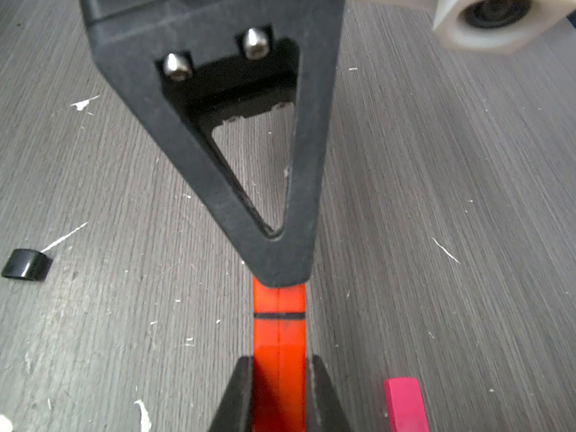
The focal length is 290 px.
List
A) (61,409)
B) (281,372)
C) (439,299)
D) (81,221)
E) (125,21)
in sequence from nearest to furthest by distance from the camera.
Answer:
(125,21)
(281,372)
(61,409)
(81,221)
(439,299)

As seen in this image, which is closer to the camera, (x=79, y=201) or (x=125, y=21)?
(x=125, y=21)

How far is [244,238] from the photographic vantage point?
3.32 inches

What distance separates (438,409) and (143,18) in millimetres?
216

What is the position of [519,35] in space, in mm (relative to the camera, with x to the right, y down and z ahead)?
(76, -55, 95)

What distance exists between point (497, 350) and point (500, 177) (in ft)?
0.48

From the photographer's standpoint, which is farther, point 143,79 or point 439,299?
point 439,299

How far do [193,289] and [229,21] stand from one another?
0.473 ft

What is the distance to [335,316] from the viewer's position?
0.607 feet

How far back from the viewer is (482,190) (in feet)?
0.84

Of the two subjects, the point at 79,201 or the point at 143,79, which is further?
the point at 79,201

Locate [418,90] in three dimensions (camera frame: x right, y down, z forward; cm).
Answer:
(13.5, -12.2, 30.2)

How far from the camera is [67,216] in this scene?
0.18 meters

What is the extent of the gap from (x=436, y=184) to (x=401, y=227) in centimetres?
5.8

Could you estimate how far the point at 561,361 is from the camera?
0.658 feet

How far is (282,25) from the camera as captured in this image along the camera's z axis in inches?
2.70

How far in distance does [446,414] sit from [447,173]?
0.17 m

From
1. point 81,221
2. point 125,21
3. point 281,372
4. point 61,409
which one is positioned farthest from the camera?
point 81,221

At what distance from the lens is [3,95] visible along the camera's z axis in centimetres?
21.1

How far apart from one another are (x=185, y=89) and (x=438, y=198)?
22.3 centimetres

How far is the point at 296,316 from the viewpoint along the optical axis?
0.301 feet

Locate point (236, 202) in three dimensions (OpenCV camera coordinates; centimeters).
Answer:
(-1.5, -0.4, 8.3)

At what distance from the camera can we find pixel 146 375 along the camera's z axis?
0.506 ft
